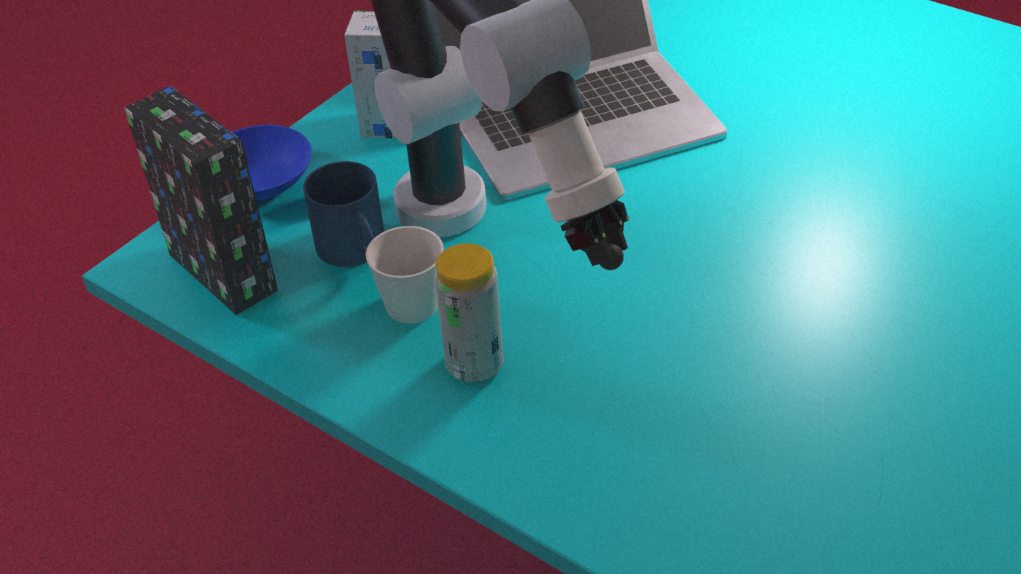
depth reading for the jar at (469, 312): 1.31 m.
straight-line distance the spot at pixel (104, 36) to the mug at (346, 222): 1.86 m.
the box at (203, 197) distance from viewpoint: 1.37 m.
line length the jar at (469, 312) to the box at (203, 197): 0.31 m.
